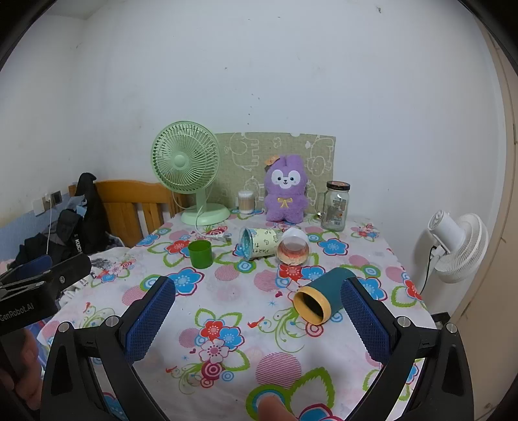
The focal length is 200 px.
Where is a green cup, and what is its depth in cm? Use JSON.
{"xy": [200, 253], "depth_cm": 39.9}
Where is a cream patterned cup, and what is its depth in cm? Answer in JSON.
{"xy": [259, 248], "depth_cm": 41.9}
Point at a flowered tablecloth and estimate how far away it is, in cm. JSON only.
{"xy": [259, 324], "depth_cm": 28.0}
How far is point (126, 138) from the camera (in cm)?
72.8
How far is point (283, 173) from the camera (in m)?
0.620
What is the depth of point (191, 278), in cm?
38.0
